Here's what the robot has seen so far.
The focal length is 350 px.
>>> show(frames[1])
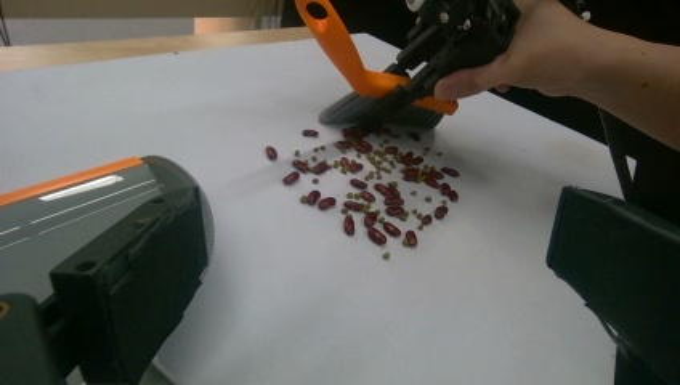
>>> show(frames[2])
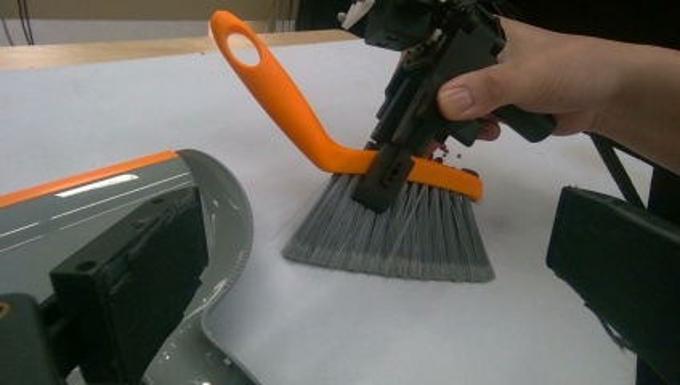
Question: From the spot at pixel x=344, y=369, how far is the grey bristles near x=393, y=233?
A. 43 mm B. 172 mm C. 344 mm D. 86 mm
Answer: D

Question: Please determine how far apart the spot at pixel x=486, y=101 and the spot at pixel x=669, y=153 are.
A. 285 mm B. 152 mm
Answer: B

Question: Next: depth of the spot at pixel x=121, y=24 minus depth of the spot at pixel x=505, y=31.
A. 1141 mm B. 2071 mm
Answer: A

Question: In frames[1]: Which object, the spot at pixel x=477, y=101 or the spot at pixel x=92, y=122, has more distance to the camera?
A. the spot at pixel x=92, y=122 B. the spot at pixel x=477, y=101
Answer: B

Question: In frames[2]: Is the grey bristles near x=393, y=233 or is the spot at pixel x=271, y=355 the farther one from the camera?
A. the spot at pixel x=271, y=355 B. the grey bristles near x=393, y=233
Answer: B

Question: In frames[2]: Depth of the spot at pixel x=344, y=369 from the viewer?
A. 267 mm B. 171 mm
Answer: B

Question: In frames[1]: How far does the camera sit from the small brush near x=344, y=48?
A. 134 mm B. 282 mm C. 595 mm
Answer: B

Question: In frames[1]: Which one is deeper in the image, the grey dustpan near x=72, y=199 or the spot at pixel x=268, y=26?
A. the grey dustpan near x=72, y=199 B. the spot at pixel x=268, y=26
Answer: B

